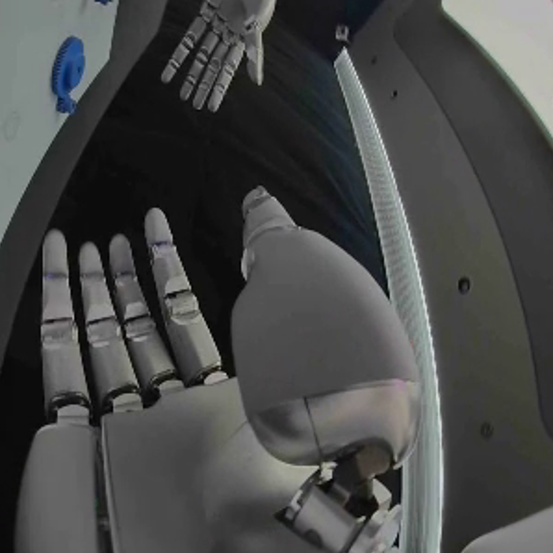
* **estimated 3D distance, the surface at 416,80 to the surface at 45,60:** 7.4 feet
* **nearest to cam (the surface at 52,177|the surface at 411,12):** The surface at 52,177
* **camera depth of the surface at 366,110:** 6.9 feet
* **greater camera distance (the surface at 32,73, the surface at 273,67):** The surface at 273,67
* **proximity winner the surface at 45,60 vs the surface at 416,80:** The surface at 45,60
